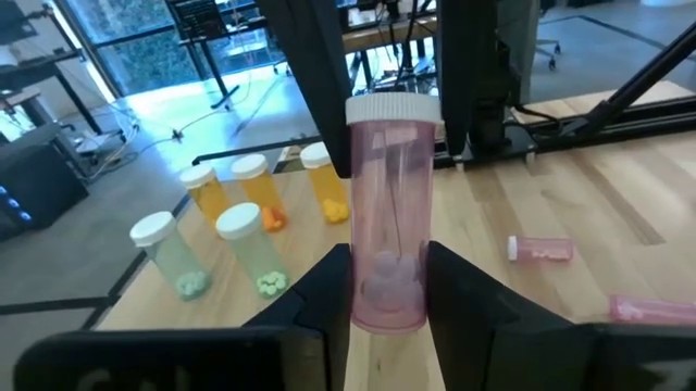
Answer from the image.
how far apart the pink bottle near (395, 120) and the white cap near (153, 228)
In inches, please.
7.5 inches
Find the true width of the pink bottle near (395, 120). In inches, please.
0.8 inches
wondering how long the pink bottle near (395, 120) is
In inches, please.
2.4 inches
